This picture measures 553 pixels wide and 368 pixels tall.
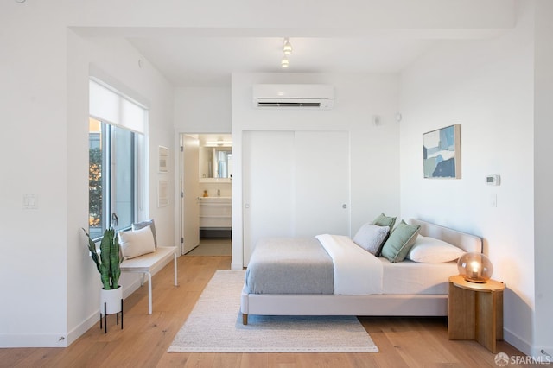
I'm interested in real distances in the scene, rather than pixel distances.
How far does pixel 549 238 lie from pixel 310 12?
7.86ft

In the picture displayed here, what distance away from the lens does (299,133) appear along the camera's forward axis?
15.5 ft

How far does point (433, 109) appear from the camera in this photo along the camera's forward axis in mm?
3746

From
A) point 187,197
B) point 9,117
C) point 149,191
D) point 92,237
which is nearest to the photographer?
point 9,117

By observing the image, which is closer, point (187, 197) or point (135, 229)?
point (135, 229)

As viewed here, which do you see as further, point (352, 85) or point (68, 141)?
point (352, 85)

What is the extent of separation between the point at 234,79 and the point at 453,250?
11.2 feet

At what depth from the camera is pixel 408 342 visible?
2.62m

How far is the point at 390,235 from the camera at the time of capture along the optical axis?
3232 mm

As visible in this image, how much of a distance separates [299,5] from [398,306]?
2561mm

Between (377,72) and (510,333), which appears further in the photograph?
(377,72)

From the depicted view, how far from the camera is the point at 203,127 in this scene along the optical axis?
533 centimetres

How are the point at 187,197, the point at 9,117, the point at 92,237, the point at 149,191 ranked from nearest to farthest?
1. the point at 9,117
2. the point at 92,237
3. the point at 149,191
4. the point at 187,197

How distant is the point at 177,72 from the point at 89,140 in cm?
205

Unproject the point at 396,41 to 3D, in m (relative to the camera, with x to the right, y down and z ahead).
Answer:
(1.30, -1.54, 3.62)

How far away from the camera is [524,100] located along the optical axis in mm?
2436

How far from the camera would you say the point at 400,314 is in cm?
282

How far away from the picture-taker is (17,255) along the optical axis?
2508 mm

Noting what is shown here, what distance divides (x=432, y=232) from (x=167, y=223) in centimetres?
359

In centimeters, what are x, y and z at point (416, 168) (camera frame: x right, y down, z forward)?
(176, -19, 417)

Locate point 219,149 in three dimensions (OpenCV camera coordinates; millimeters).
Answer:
(-1256, -765, 7293)

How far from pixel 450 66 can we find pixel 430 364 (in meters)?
2.76

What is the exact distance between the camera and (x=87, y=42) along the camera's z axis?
9.21ft
